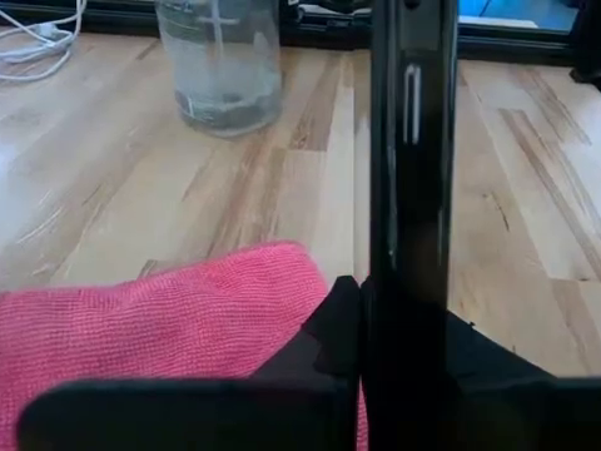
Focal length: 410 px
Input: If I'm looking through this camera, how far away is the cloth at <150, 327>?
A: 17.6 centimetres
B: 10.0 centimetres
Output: A: 17.6 centimetres
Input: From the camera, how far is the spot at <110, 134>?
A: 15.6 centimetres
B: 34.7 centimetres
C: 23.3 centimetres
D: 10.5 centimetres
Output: B: 34.7 centimetres
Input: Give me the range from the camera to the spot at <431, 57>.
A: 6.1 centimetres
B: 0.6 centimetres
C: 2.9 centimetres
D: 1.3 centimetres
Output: A: 6.1 centimetres
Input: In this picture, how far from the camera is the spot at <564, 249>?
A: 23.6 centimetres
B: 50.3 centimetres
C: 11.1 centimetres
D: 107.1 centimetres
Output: A: 23.6 centimetres
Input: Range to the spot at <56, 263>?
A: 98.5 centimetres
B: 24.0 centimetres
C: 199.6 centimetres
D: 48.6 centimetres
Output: B: 24.0 centimetres
